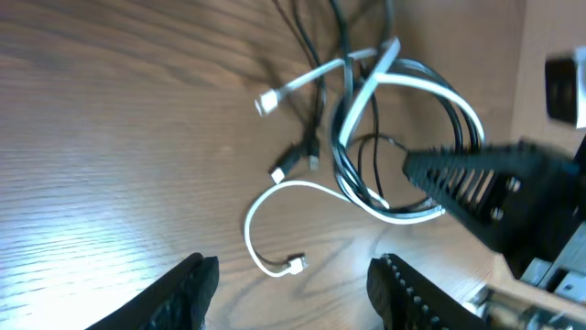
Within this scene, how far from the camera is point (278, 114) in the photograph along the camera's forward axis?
298 mm

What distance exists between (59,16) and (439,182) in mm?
266

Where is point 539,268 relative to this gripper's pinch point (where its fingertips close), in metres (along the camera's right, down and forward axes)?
(0.133, 0.022, 0.064)

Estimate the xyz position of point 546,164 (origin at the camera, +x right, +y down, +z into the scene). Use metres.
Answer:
(0.137, 0.000, 0.161)

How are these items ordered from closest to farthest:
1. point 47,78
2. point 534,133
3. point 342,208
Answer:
1. point 47,78
2. point 342,208
3. point 534,133

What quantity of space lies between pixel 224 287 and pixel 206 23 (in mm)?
237

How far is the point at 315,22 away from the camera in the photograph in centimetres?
31.1

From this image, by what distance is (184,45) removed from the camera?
232mm

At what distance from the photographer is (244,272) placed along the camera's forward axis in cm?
29.7

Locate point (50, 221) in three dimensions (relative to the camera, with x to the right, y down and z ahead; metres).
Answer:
(-0.161, 0.037, 0.194)

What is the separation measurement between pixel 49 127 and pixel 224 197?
0.446ft

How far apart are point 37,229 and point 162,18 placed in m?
0.167

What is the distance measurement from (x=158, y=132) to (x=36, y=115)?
72 mm

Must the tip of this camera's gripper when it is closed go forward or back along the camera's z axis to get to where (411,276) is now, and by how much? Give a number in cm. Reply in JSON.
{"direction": "back", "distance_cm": 1.9}

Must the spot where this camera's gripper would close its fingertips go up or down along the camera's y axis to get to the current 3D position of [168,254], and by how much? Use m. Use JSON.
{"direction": "down", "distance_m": 0.040}

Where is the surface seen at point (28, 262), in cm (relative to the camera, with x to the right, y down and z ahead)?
(-17.1, 6.2, 18.9)

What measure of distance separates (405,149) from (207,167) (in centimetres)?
31.6

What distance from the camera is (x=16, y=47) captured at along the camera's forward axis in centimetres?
17.3

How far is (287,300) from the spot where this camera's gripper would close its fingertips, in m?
0.274

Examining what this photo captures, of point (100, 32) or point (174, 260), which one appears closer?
point (100, 32)

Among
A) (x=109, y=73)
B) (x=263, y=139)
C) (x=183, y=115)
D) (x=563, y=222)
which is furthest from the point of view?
(x=263, y=139)

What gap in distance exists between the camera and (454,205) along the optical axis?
0.192m

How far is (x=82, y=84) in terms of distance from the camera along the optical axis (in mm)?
194

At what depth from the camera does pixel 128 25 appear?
20.6 cm

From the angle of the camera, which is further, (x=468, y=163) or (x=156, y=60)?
(x=156, y=60)

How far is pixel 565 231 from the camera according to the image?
0.156 meters

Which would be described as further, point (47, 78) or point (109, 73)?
point (109, 73)
